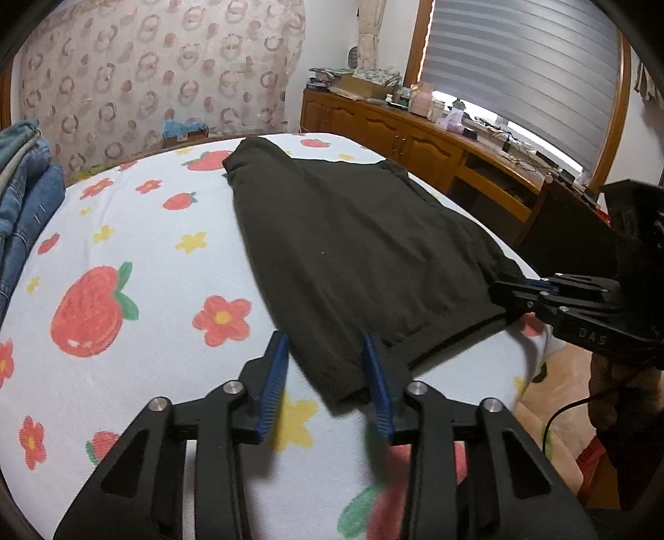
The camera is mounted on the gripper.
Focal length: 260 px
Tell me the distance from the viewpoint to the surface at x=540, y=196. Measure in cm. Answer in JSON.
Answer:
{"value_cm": 64.6}
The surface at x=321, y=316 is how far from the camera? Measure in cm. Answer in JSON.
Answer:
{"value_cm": 13.5}
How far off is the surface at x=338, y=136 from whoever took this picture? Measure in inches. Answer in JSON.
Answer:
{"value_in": 16.6}
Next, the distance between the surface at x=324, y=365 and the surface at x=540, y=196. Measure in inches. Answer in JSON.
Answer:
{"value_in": 39.1}
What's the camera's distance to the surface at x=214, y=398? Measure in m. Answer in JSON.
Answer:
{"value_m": 0.069}
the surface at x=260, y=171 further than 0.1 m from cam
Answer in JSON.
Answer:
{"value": true}
